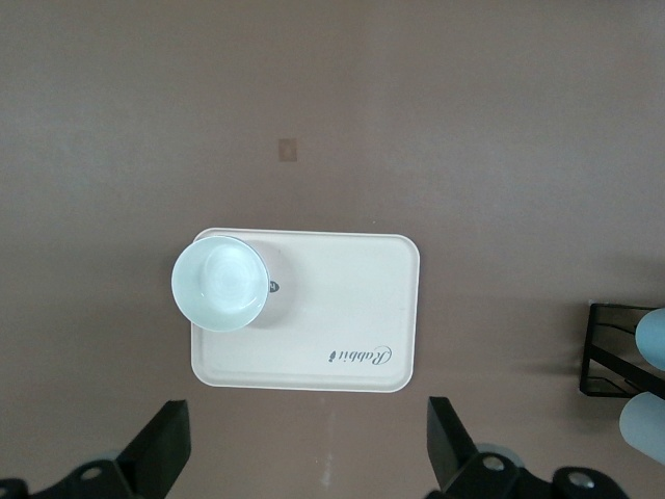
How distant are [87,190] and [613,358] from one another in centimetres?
72.2

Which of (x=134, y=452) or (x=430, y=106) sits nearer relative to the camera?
(x=134, y=452)

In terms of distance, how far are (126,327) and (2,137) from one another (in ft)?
0.990

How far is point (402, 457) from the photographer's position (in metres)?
0.582

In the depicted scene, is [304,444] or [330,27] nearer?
[330,27]

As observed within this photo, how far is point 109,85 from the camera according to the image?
52.8cm

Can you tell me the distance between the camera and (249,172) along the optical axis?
1.769ft

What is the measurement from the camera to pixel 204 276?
0.535 meters

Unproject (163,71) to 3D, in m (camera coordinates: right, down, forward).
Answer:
(-0.226, -0.240, 0.526)

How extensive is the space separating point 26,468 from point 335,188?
1.981 ft

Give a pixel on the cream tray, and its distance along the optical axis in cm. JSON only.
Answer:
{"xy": [353, 313], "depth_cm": 55.8}

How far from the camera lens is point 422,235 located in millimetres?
548

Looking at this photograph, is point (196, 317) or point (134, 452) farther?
point (196, 317)

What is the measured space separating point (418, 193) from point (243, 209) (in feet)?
0.775

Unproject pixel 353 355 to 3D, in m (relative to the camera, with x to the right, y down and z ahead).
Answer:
(0.025, 0.141, 0.564)

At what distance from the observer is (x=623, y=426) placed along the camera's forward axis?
1.612 ft

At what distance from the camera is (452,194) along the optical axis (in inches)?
21.35

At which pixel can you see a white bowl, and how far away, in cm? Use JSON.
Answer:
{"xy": [219, 282], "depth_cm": 53.8}

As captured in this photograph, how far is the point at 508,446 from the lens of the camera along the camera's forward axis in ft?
1.903
